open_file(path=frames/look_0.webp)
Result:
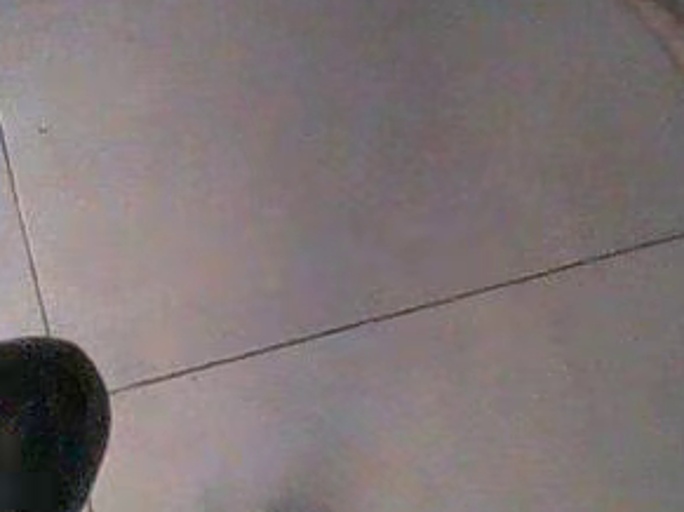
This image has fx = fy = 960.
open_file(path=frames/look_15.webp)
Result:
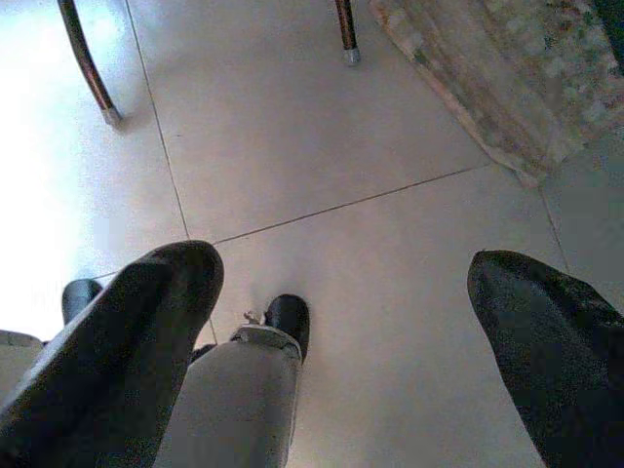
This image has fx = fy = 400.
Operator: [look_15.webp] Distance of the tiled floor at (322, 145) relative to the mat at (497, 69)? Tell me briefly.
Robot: As the crow flies, the mat at (497, 69) to the tiled floor at (322, 145) is 329mm.
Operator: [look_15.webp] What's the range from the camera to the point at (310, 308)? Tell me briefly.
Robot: Measured from the camera, the point at (310, 308) is 632mm away.
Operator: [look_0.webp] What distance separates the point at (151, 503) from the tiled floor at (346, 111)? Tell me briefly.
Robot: The point at (151, 503) and the tiled floor at (346, 111) are 297mm apart.
